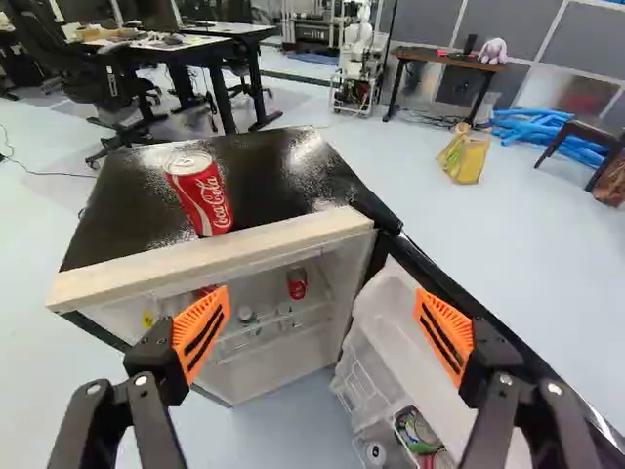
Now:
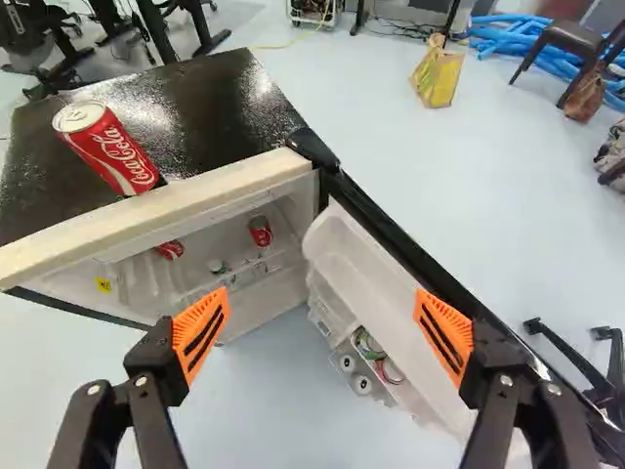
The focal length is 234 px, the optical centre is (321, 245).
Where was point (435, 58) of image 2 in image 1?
[461, 142]
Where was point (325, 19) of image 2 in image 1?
[362, 108]
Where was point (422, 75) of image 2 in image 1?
[449, 156]
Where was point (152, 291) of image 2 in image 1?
hidden
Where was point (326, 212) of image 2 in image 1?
[384, 271]
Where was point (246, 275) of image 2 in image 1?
[271, 327]
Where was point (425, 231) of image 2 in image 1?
hidden
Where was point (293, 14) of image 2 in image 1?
[335, 104]
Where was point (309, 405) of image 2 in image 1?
out of view
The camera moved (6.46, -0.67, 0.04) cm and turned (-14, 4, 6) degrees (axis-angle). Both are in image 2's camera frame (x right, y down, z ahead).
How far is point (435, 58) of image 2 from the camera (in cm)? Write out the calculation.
Same point in image 1: (461, 142)
Lens distortion: small
Corrected for the turn = (461, 142) rotated by (14, -4, -6) degrees = (444, 54)
Parallax in x = 444 - 435 = 9 px, too small to triangulate
Depth by eye: about 167.4 cm
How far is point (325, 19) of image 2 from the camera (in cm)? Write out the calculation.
Same point in image 1: (362, 108)
Lens distortion: small
Corrected for the turn = (362, 108) rotated by (14, -4, -6) degrees = (331, 14)
Parallax in x = 331 - 325 = 6 px, too small to triangulate
Depth by eye: about 232.8 cm
